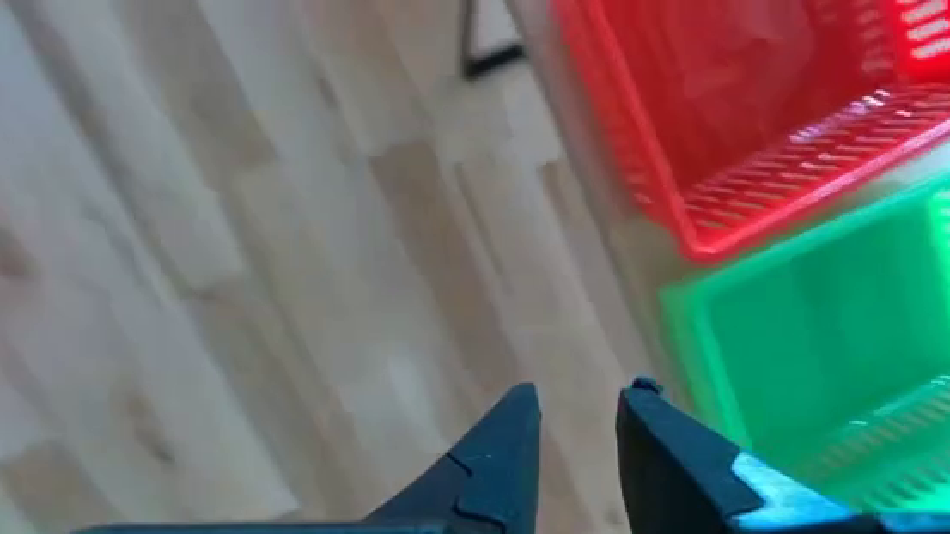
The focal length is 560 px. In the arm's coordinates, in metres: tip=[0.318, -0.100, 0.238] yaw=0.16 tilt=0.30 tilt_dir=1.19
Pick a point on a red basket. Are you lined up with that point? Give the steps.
Red basket: pixel (768, 97)
Spot straight below the gripper: (483, 301)
Offset right in the picture ≈ 0.102 m
Offset up in the picture ≈ 0.091 m
Picture right, in the arm's axes = (cos(yaw), sin(yaw)) = (cos(0.16), sin(0.16)) = (0.987, 0.159)
Picture up, in the arm's axes = (-sin(yaw), cos(yaw)) = (-0.159, 0.987)
Move = offset right · picture right + offset up · picture up = 0.102 · (0.987, 0.159) + 0.091 · (-0.159, 0.987) = (0.086, 0.106) m
New position = tip + move = (0.318, -0.100) + (0.086, 0.106) = (0.404, 0.006) m
Distance to move = √(0.086² + 0.106²) = 0.136 m
Lined up (within 0.02 m)? 0.136 ≥ 0.02, so no
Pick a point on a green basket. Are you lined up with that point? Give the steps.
Green basket: pixel (871, 342)
Spot straight below the gripper: (483, 301)
Offset right in the picture ≈ 0.159 m
Offset up in the picture ≈ -0.008 m
Picture right, in the arm's axes = (cos(yaw), sin(yaw)) = (cos(0.16), sin(0.16)) = (0.987, 0.159)
Picture up, in the arm's axes = (-sin(yaw), cos(yaw)) = (-0.159, 0.987)
Move = offset right · picture right + offset up · picture up = 0.159 · (0.987, 0.159) + (-0.008) · (-0.159, 0.987) = (0.158, 0.017) m
New position = tip + move = (0.318, -0.100) + (0.158, 0.017) = (0.476, -0.083) m
Distance to move = √(0.158² + 0.017²) = 0.159 m
Lined up (within 0.02 m)? 0.159 ≥ 0.02, so no
